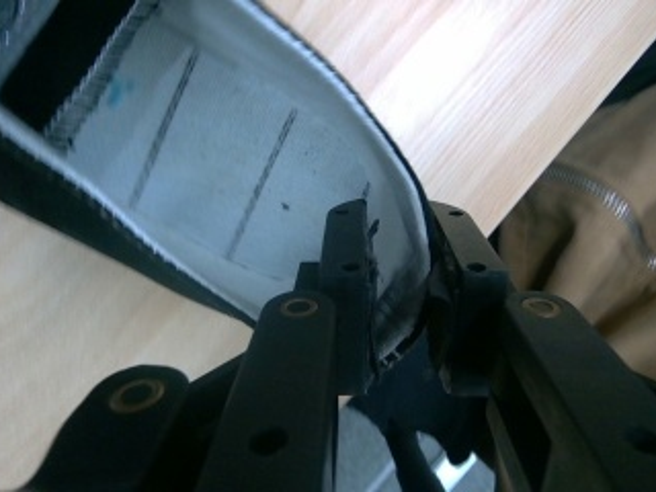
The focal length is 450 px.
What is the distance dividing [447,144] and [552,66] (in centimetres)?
5.9

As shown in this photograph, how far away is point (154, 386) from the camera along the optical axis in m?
0.062

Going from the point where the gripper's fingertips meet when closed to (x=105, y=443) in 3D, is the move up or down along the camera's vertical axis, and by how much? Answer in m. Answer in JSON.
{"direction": "down", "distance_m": 0.021}

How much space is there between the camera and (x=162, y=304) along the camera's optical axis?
0.530 ft

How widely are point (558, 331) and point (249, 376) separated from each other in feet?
0.150

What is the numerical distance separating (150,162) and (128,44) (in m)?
0.031

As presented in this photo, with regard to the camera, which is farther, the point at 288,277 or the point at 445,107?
the point at 445,107

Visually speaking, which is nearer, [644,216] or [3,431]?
[3,431]

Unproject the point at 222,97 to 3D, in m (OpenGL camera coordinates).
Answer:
(-0.029, 0.041, -0.125)

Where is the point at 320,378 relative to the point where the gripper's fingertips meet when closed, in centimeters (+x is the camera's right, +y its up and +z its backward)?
(-2.0, -1.5, 5.1)

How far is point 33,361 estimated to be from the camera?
0.507ft

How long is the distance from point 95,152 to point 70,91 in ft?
0.053

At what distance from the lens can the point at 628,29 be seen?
0.187 m

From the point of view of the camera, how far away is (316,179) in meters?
0.135

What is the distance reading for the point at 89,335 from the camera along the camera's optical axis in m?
0.157

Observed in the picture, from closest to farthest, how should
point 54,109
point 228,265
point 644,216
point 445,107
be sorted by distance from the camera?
1. point 54,109
2. point 228,265
3. point 445,107
4. point 644,216

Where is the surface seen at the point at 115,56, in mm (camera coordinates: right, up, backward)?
(-54, 48, -117)

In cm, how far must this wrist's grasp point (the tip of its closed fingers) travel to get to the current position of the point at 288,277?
5.0

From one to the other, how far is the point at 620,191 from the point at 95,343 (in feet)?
0.793

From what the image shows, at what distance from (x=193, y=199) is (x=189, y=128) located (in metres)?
0.021

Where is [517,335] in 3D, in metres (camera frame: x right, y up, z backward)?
(0.029, -0.014, -0.066)

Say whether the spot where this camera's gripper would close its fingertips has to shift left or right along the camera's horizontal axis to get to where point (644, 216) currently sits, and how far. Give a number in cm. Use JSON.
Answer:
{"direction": "right", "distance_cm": 14.6}

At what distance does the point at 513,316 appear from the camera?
69 mm

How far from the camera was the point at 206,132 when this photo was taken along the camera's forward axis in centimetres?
12.9

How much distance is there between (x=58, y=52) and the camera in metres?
0.111

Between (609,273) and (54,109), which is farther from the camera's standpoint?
(609,273)

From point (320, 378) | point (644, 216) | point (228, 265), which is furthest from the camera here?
point (644, 216)
